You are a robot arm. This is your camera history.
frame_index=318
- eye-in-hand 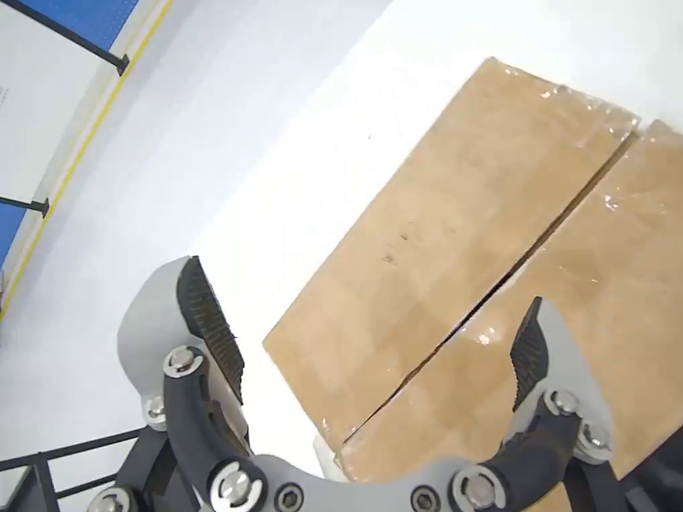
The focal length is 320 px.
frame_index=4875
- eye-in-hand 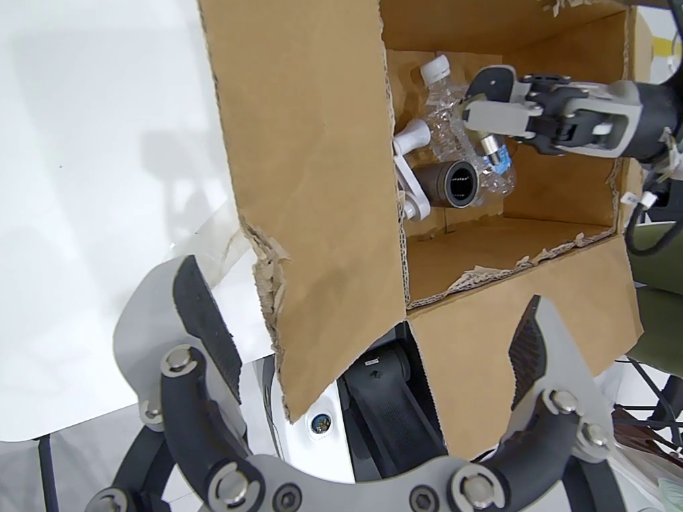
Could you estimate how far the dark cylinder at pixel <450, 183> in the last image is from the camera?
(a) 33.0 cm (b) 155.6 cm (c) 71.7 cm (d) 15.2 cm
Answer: (a)
